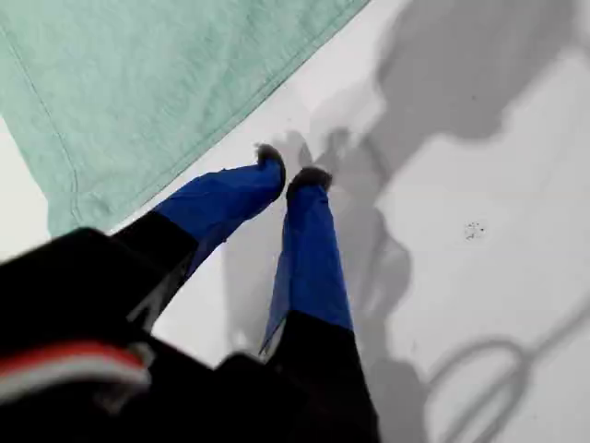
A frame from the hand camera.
1. What's the distance from my viewpoint to the spot at pixel (114, 45), in centimeters? Return JSON.
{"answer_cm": 21.3}
2. Which is at less depth: the spot at pixel (521, 262) or the spot at pixel (143, 140)? Return JSON.
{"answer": "spot at pixel (521, 262)"}
3. please estimate depth for the spot at pixel (310, 108)
Report lengths in centimeters. Return JSON.
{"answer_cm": 17.2}
